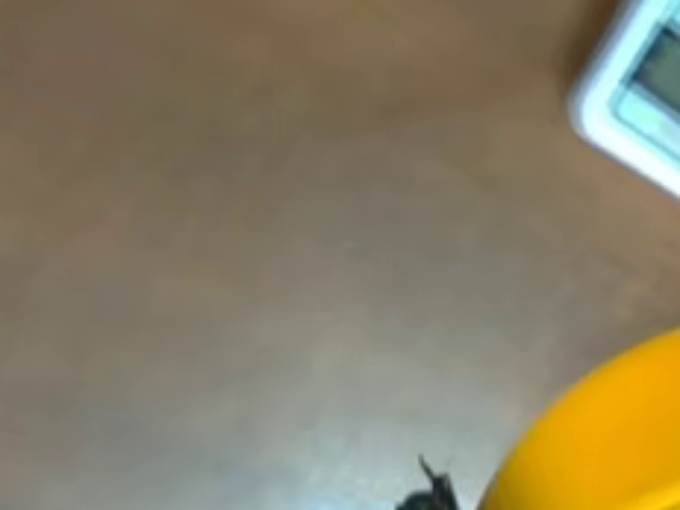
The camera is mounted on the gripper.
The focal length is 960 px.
The distance from the camera to the surface at <33, 252> is 28 cm.
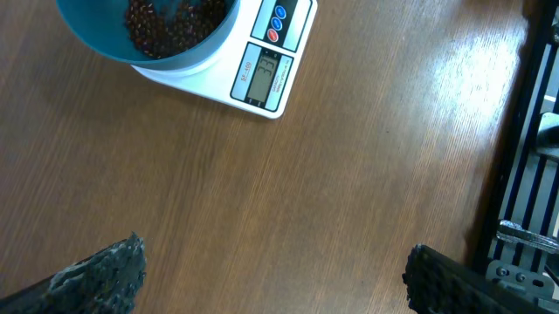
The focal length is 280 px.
The distance from the camera to the surface at <236, 194> is 33 cm.
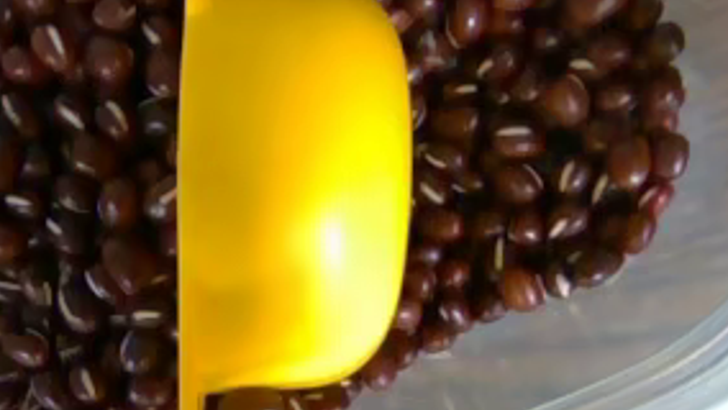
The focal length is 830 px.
The distance from the camera to the surface at <244, 108> is 10 cm.
